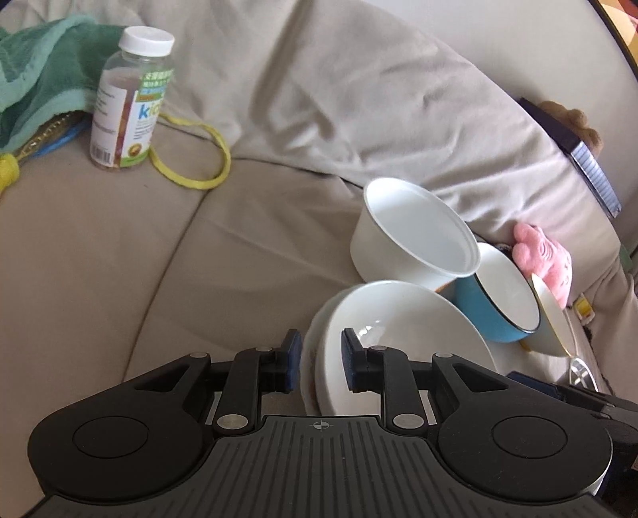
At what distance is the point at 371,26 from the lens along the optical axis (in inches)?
12.97

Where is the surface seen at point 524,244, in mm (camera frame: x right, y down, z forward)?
(430, -38, 521)

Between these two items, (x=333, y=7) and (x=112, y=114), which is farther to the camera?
(x=333, y=7)

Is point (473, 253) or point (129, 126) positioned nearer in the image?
point (129, 126)

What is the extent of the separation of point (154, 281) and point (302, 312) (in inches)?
5.40

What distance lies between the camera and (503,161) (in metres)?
0.46

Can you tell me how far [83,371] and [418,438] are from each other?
0.22 meters

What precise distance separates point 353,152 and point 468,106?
0.21 meters

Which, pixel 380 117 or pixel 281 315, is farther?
pixel 380 117

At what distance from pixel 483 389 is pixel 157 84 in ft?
1.11

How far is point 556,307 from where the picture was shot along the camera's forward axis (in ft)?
1.31

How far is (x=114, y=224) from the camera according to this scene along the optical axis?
24.0 cm

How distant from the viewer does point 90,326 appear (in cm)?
17.8

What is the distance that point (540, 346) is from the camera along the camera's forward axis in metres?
0.33

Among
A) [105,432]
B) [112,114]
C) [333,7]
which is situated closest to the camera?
[105,432]

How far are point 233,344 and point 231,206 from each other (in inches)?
6.77

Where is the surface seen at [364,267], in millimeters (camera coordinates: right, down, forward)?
(46, 5, 303)

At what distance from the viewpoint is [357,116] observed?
1.395 feet

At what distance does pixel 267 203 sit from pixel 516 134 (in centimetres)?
46.5

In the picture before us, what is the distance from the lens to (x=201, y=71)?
1.207 feet

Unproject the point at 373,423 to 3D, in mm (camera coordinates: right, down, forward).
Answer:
(12, 37, 61)

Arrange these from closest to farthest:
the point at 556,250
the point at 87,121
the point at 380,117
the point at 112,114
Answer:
1. the point at 112,114
2. the point at 87,121
3. the point at 380,117
4. the point at 556,250

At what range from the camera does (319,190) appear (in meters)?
0.40
